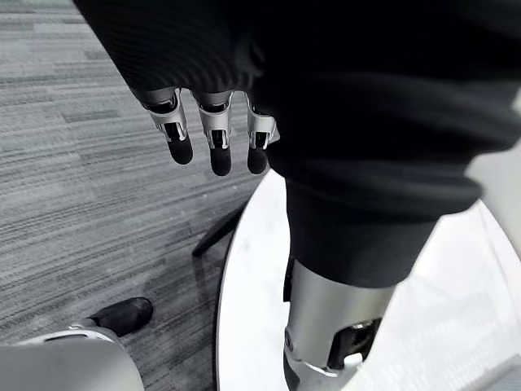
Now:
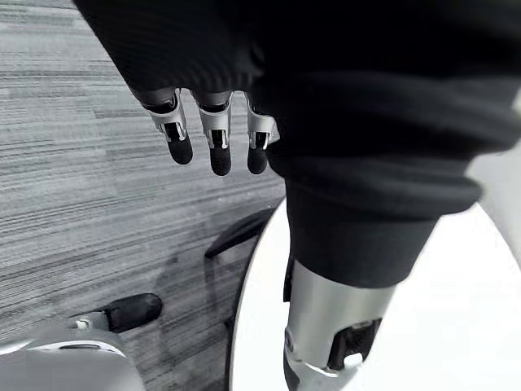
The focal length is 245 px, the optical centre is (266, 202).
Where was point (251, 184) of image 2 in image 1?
[236, 178]
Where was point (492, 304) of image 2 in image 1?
[483, 274]
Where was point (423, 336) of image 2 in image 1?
[415, 313]
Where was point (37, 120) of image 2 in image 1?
[5, 129]
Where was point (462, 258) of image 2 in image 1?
[450, 232]
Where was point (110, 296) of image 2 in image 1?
[98, 304]
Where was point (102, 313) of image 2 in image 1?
[91, 321]
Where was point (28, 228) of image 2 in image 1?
[6, 241]
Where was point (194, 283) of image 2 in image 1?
[184, 283]
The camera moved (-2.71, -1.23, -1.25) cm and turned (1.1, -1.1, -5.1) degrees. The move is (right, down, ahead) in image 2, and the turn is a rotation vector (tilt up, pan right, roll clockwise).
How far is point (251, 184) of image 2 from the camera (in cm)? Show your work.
In image 1: (236, 178)
Lens distortion: small
Corrected for the turn = (236, 178) rotated by (-1.1, 1.1, 5.1) degrees = (243, 180)
Disparity in x = 243 - 251 = -8 px, too small to triangulate
Depth by eye ≈ 82.3 cm
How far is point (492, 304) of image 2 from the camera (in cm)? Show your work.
In image 1: (483, 274)
Lens distortion: small
Corrected for the turn = (483, 274) rotated by (-1.1, 1.1, 5.1) degrees = (485, 300)
Disparity in x = 485 - 492 = -7 px, too small to triangulate
Depth by eye ≈ 53.9 cm
